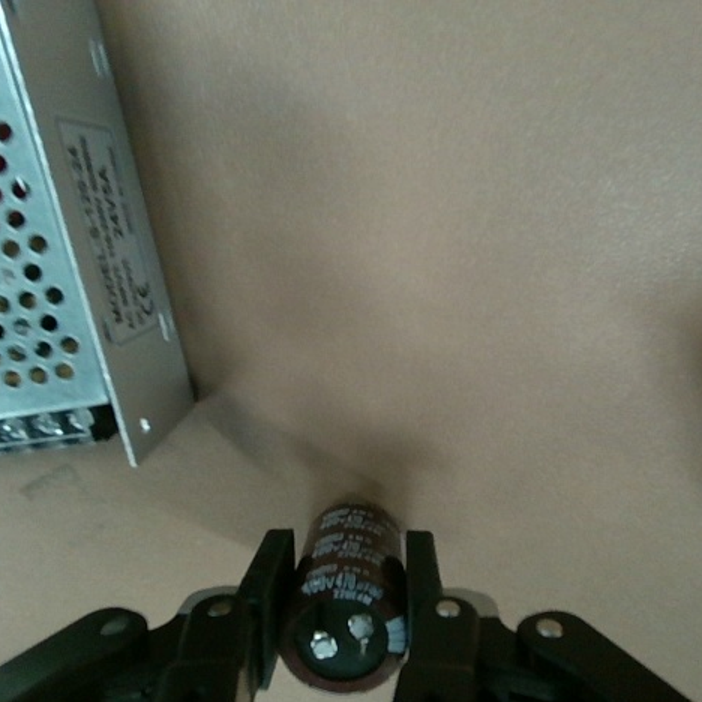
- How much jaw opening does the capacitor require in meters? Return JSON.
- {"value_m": 0.026}
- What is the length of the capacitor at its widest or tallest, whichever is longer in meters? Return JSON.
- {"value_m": 0.048}
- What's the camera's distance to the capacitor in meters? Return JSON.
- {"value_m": 0.128}
